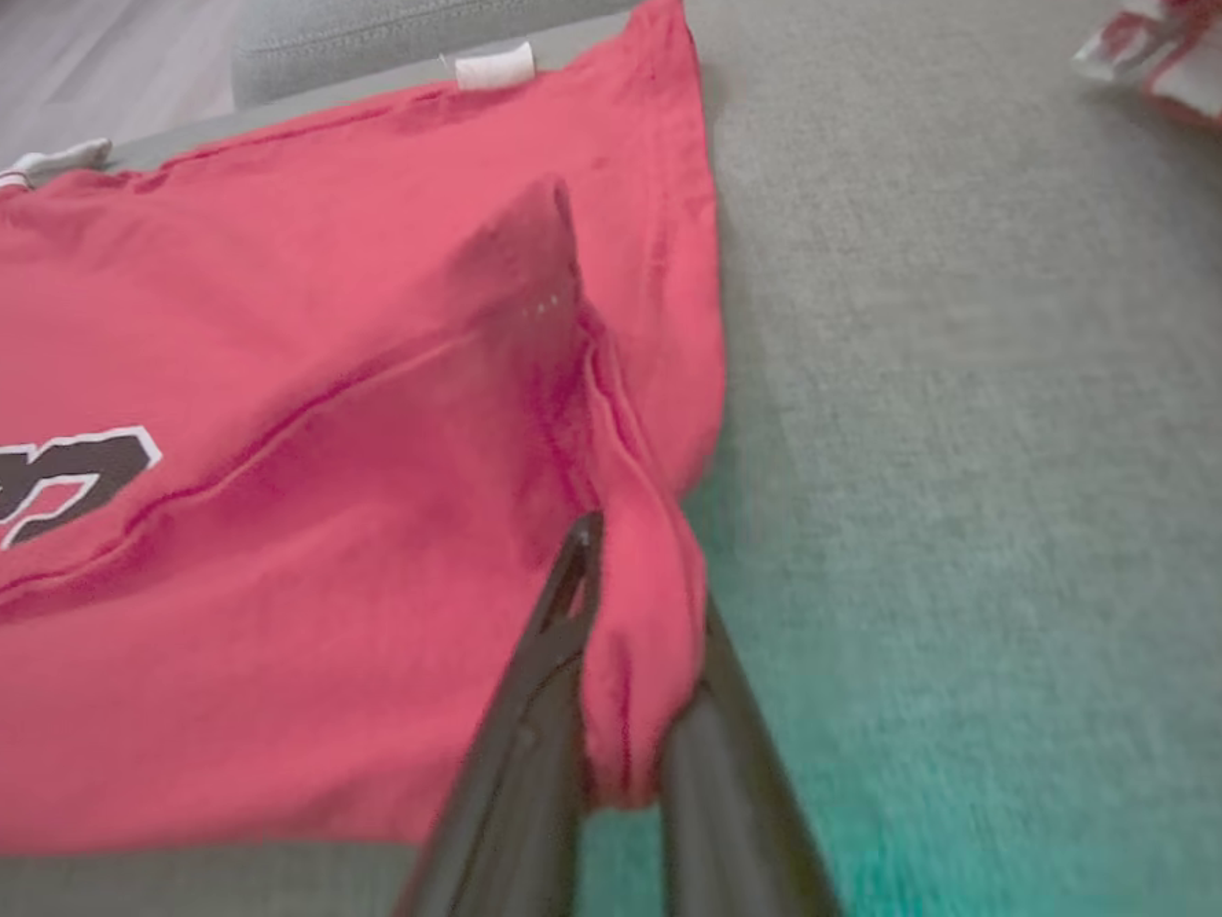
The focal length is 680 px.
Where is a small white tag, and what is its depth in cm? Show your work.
Location: (501, 69)
Edges: (456, 79), (534, 60)
Size in the image = √((534 - 456)² + (79 - 60)²) = 80 px
Physical size ≈ 2.6 cm
Distance = focal length × physical size / size in the image = 680 × 2.6 / 80 = 22.1 cm
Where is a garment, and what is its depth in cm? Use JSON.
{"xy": [110, 602], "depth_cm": 13.4}
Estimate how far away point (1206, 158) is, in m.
0.155
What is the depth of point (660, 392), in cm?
13.3
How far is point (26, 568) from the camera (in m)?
0.141
